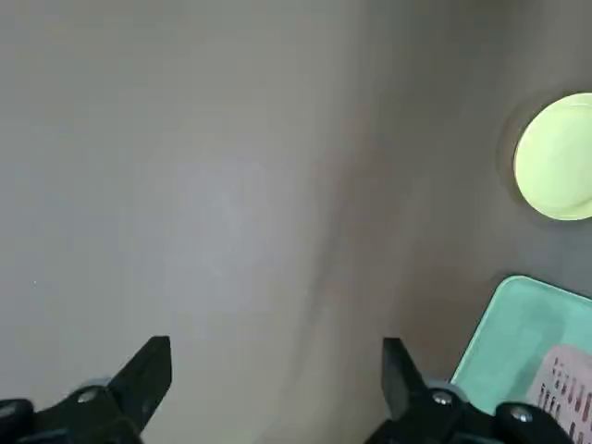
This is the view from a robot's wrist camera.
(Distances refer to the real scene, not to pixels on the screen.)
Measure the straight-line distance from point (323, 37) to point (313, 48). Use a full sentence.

The segment joining point (323, 37) and point (313, 48) has a length of 2.1 cm.

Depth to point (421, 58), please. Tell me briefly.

Point (421, 58) has a depth from the camera of 51.9 cm.

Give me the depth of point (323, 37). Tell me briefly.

Point (323, 37) has a depth from the camera of 51.3 cm.

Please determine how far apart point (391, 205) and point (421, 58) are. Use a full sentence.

Taking depth into account, point (391, 205) and point (421, 58) are 21.8 cm apart.

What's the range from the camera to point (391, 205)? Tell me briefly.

The distance between the lens and point (391, 205) is 56.0 cm.

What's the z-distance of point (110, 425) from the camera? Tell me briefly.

Point (110, 425) sits 8.0 cm from the camera.

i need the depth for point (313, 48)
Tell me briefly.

In camera coordinates, point (313, 48) has a depth of 51.6 cm.

